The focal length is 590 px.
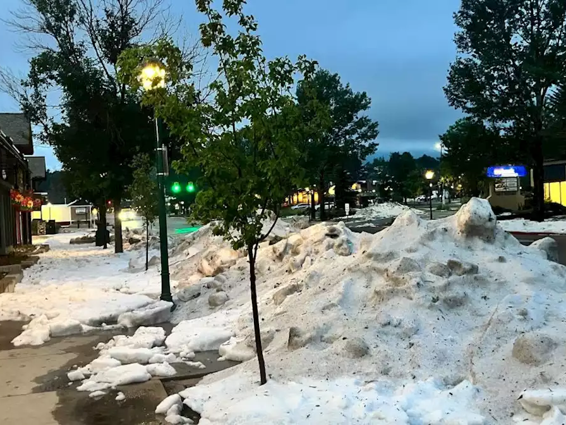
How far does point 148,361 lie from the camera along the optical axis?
7097mm

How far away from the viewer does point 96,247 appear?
28950 millimetres

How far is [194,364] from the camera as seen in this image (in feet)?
23.1

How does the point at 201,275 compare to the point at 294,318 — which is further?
the point at 201,275

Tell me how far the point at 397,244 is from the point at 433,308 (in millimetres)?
2056

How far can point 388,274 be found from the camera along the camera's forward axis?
24.7 feet

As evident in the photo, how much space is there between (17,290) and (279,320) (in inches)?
320

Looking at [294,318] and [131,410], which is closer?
[131,410]

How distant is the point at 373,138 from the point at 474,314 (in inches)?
1857

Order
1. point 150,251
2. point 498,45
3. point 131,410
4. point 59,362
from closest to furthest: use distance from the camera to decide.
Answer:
point 131,410 < point 59,362 < point 150,251 < point 498,45

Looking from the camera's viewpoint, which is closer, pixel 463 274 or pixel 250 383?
pixel 250 383

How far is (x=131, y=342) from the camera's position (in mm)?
7909

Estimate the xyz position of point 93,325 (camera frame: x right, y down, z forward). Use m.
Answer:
(-3.06, 1.82, 9.46)

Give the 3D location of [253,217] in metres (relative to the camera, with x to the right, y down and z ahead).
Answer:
(-0.27, 0.04, 5.50)

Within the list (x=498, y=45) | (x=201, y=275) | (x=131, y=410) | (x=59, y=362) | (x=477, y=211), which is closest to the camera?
(x=131, y=410)

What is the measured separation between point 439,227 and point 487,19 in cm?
2926

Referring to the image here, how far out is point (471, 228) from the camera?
861 cm

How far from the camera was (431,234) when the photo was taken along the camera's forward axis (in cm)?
862

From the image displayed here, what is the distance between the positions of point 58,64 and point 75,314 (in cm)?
1708

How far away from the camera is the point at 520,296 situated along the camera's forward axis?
6645mm

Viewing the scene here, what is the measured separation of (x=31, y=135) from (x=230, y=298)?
24157 mm

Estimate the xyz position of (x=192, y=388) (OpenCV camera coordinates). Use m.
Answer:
(-0.89, 1.72, 5.76)

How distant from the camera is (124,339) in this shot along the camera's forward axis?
26.5ft
